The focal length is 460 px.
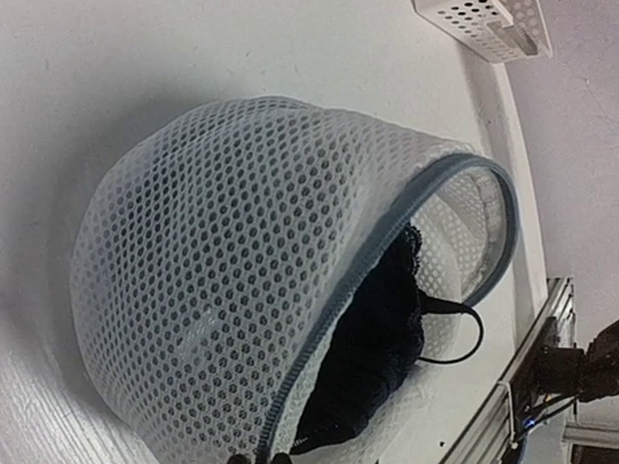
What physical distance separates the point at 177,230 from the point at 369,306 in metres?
0.096

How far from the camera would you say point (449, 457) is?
392mm

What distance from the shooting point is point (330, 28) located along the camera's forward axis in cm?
31.0

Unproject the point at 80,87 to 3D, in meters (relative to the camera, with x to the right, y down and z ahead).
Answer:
(-0.102, -0.066, 0.181)

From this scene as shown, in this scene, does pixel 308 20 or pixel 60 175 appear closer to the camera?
pixel 60 175

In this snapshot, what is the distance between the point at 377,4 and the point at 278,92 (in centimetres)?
16.6

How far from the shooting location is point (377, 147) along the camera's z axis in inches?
4.46

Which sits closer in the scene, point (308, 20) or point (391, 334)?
point (391, 334)

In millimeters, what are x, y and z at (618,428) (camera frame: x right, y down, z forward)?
(577, 352, 657)

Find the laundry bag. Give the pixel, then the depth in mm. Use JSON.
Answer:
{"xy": [209, 273], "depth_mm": 112}

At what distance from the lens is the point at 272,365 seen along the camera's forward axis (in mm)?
96

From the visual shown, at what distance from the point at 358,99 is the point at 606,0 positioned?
1.565ft

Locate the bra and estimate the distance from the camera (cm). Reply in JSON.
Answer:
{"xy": [376, 340], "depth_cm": 18.7}

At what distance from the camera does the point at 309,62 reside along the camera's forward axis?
0.290 meters

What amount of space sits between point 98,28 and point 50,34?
25 mm

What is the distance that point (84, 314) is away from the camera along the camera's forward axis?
0.135m

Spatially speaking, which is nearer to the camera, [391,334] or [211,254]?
[211,254]

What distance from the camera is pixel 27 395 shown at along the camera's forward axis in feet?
0.505

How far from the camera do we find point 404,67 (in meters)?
0.376
